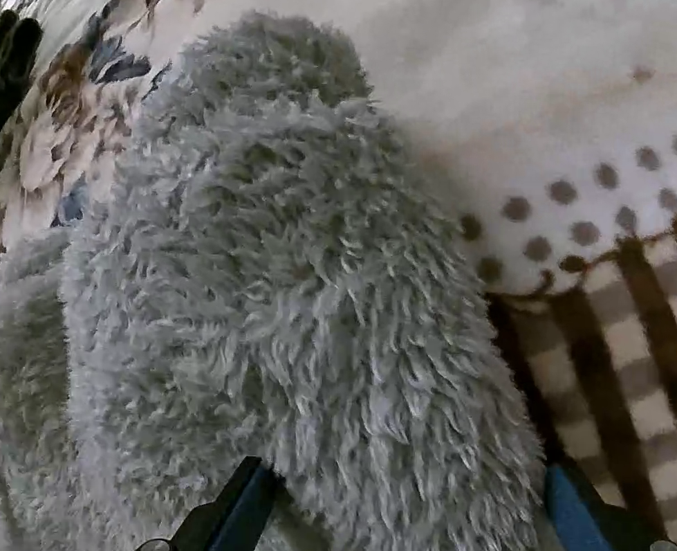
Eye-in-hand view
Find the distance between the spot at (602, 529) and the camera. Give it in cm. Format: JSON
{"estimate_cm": 6.3}

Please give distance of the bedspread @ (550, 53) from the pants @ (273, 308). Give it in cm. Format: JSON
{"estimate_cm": 13.9}

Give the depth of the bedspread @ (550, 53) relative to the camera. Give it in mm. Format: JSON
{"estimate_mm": 137}

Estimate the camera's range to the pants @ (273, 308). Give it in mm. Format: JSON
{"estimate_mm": 114}

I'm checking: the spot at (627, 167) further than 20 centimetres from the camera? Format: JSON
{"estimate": false}

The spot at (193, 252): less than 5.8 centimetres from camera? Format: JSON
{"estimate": false}

